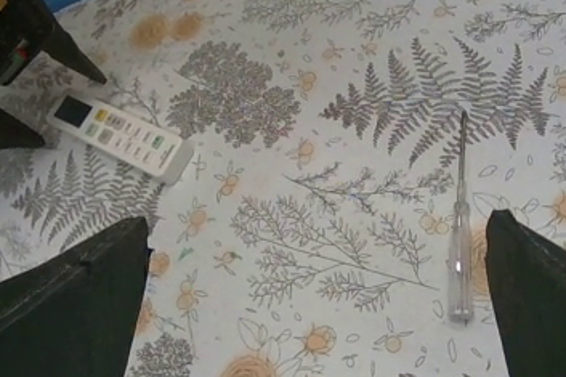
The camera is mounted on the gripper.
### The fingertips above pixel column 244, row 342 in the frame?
Yes.

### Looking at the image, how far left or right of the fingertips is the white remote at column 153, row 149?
Just about 12.8 centimeters left.

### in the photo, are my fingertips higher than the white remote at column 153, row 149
No.

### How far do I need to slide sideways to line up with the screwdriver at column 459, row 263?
Looks like 8.1 centimeters right.

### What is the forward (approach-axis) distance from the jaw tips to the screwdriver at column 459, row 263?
Something like 10.7 centimeters.

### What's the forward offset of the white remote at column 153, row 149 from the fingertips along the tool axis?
22.5 centimeters from the fingertips.

